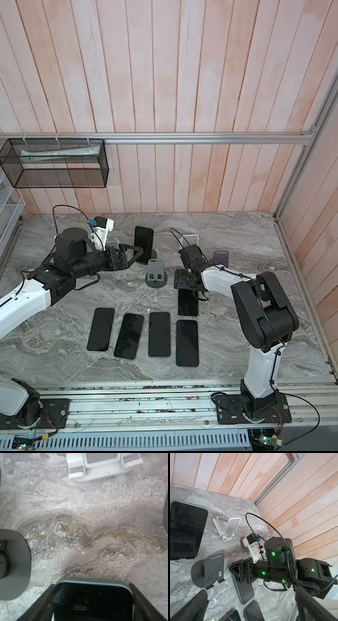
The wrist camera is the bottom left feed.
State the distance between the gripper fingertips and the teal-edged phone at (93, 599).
Around 0.6 inches to the teal-edged phone at (93, 599).
